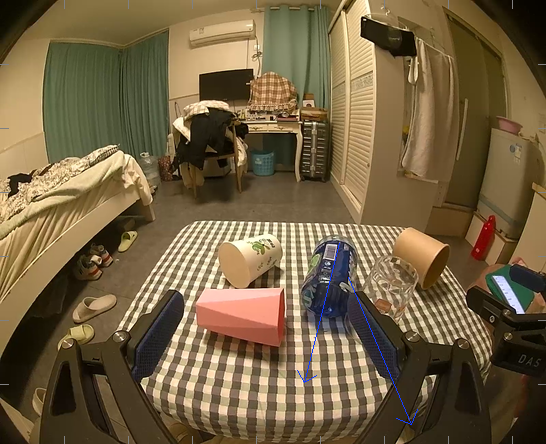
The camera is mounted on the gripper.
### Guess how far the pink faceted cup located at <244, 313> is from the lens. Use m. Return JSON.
{"result_m": 0.204}

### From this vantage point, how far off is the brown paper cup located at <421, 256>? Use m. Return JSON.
{"result_m": 0.264}

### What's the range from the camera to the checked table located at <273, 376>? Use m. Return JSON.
{"result_m": 0.188}

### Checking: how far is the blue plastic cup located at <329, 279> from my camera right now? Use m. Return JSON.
{"result_m": 0.232}

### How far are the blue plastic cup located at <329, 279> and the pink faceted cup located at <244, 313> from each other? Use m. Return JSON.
{"result_m": 0.104}

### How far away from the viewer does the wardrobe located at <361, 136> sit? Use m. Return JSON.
{"result_m": 1.400}

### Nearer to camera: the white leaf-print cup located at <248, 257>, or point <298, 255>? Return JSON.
{"result": "white leaf-print cup located at <248, 257>"}

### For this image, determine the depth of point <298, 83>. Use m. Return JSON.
{"result_m": 2.164}

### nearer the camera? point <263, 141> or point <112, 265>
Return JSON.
{"result": "point <112, 265>"}

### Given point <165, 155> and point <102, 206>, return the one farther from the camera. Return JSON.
{"result": "point <165, 155>"}

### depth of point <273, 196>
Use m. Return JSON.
{"result_m": 2.050}

